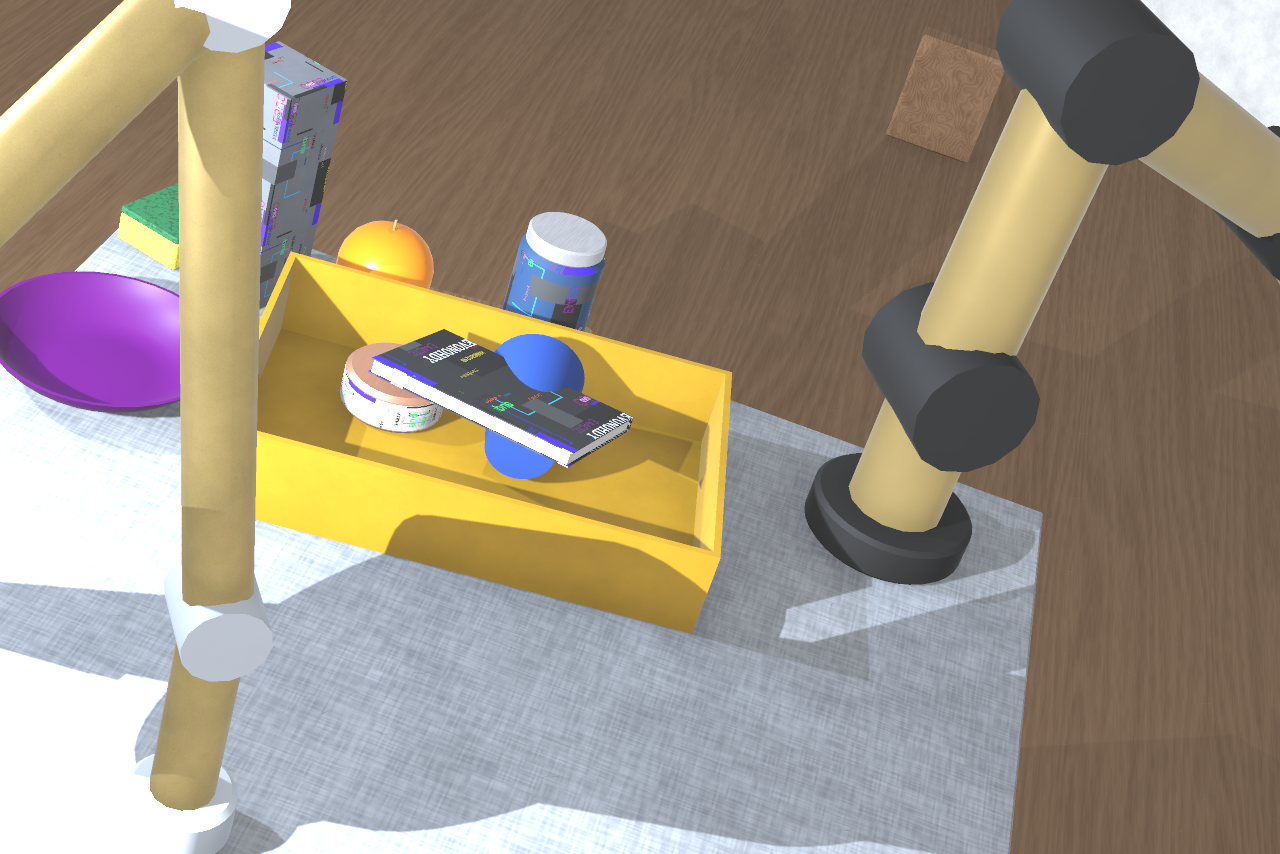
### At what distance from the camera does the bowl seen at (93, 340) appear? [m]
1.63 meters

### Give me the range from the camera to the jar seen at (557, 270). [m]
1.71 meters

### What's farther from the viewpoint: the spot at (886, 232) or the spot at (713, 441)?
the spot at (886, 232)

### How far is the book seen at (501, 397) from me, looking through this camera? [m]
1.57 meters

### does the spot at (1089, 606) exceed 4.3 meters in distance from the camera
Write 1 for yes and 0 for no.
0

